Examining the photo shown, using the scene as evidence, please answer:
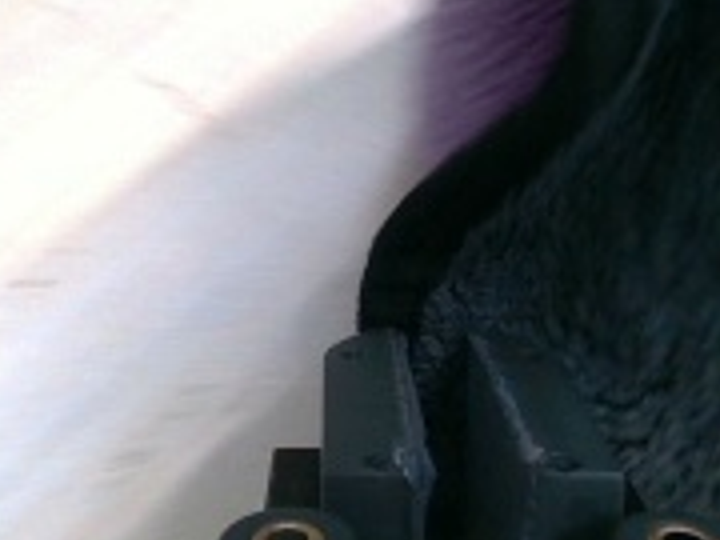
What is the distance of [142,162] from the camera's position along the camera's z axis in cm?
15.5

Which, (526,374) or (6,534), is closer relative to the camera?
(526,374)

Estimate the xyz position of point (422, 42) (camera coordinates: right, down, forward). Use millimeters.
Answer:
(12, -44, 172)

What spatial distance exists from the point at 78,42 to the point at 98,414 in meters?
0.075

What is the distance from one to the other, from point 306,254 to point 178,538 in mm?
51

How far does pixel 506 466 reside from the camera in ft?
0.271

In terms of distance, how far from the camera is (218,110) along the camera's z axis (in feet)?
0.531

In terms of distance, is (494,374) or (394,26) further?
(394,26)

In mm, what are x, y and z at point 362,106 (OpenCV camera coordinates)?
(0, -30, 164)

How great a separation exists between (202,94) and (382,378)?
8.7 centimetres

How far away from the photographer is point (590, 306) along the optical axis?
12.8cm

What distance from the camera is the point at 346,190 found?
155mm

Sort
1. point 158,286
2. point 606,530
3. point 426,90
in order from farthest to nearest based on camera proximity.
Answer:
point 426,90, point 158,286, point 606,530

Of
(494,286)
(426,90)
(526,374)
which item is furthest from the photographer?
(426,90)

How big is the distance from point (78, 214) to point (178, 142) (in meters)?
0.022

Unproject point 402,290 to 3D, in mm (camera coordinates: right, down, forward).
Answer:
(6, 3, 116)

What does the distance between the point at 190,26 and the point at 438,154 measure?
55 mm

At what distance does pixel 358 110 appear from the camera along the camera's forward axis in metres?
0.164

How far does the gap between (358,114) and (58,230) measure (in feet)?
0.188

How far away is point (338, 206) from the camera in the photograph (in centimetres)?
15.3

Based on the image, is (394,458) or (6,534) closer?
(394,458)

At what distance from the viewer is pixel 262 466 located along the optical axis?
13.0 cm

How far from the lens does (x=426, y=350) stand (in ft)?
0.378
